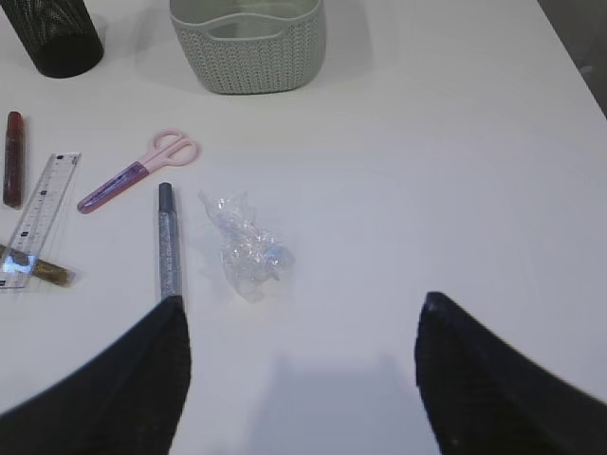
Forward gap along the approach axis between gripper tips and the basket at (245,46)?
376 mm
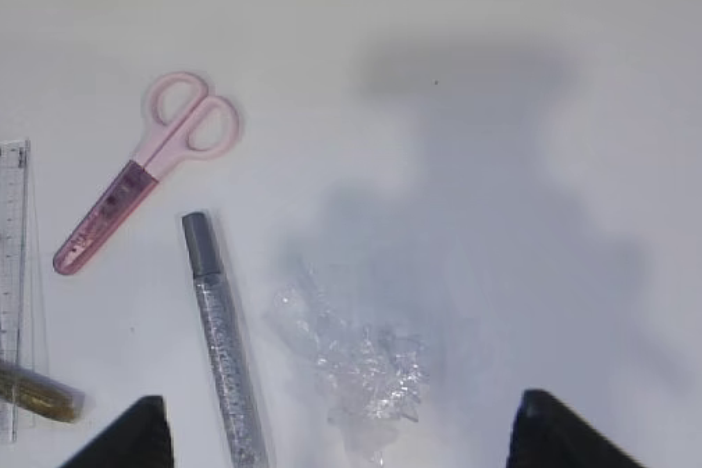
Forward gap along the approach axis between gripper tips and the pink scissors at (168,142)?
248 mm
